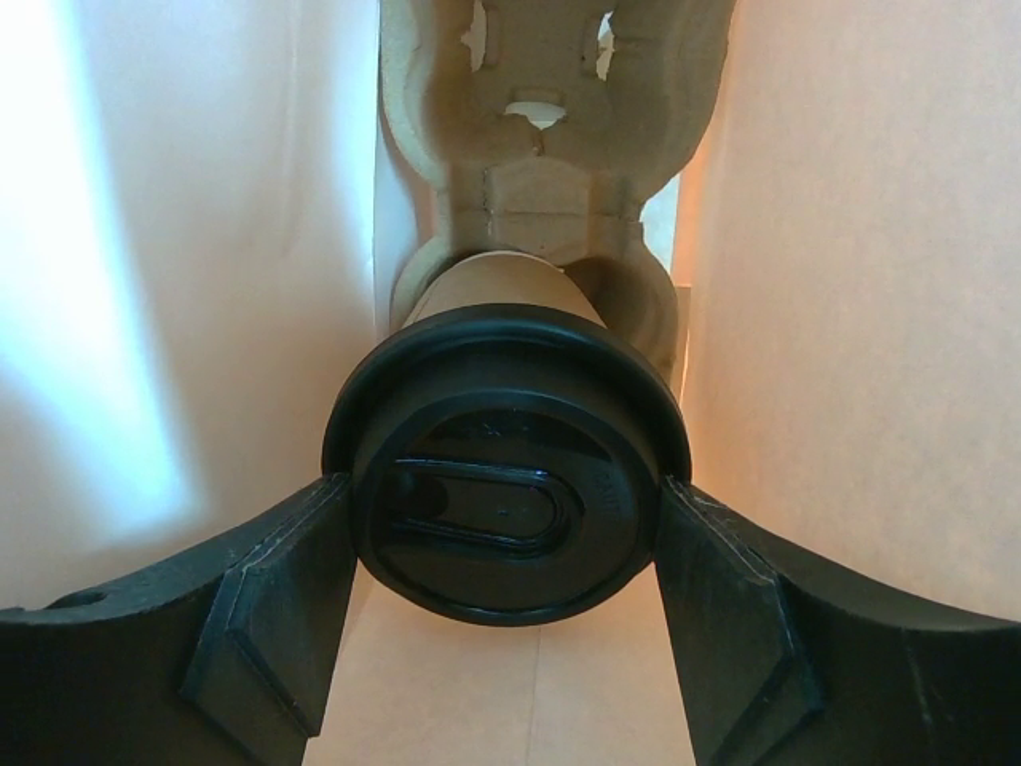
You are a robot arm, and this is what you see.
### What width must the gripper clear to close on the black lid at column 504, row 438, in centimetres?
7.1cm

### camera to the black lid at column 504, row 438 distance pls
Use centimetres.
12.3cm

